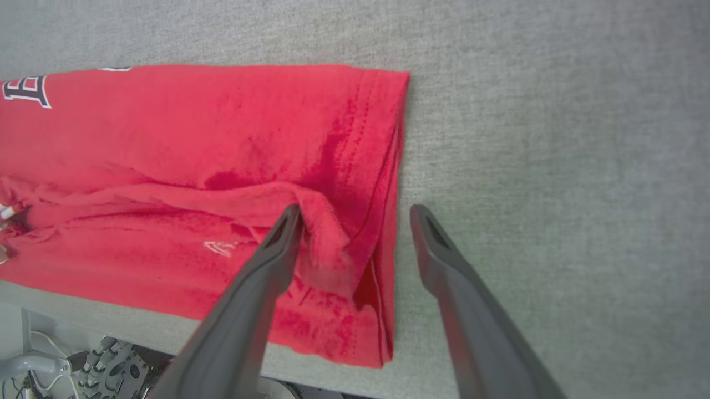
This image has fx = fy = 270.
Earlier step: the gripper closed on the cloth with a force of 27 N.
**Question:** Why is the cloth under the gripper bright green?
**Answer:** The cloth isn't green; it is red.

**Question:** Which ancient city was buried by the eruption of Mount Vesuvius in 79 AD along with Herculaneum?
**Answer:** Pompeii

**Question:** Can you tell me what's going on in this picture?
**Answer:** Two dark gripper fingers hover over a folded red piece of fabric lying on a grey surface, with some cables and hardware in the lower left corner.

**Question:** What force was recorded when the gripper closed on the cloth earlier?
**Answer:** The recorded force was 27 N.

**Question:** Depth of the garment located at (194, 144) from the viewer? Report lengths in cm. Roughly is fine.
**Answer:** Approximately 13cm.

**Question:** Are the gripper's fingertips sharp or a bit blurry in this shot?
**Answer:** A bit blurry

